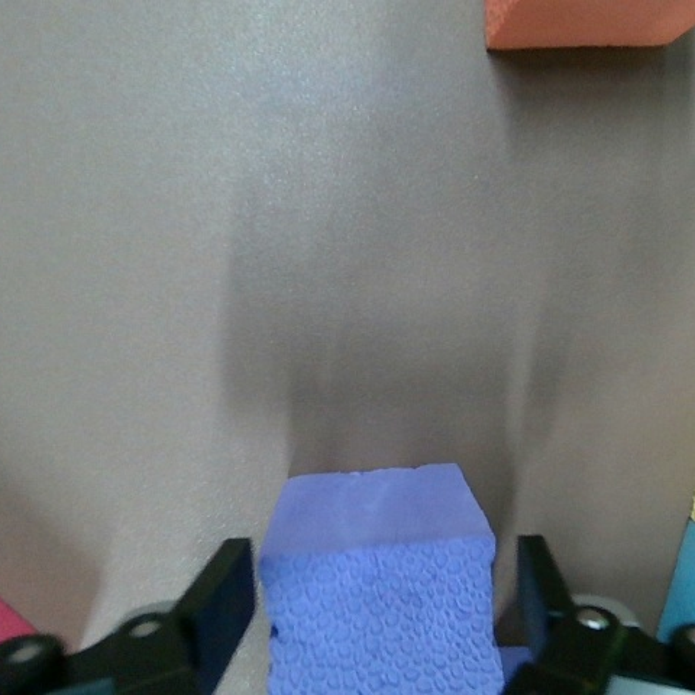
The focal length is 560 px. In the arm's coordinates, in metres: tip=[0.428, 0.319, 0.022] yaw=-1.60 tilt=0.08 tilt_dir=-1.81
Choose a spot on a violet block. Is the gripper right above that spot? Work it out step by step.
Violet block: at (377, 595)
Going straight down, the gripper lands at: (386, 553)
Offset right in the image ≈ -0.003 m
Offset up in the image ≈ 0.005 m (measured in the arm's xy plane; from this camera angle, the point appears below the landing spot)
Image right, in the arm's axes = (cos(yaw), sin(yaw)) = (cos(-1.60), sin(-1.60)) = (-0.029, -1.000)
Image up, in the arm's axes = (-sin(yaw), cos(yaw)) = (1.000, -0.029)
Move = offset right · image right + offset up · image up = -0.003 · (-0.029, -1.000) + 0.005 · (1.000, -0.029) = (0.005, 0.003) m
Goal = tip + move = (0.428, 0.319) + (0.005, 0.003) = (0.433, 0.322) m
Length of the move = √(0.005² + 0.003²) = 0.006 m
Lined up (within 0.02 m)? 0.006 < 0.02, so yes
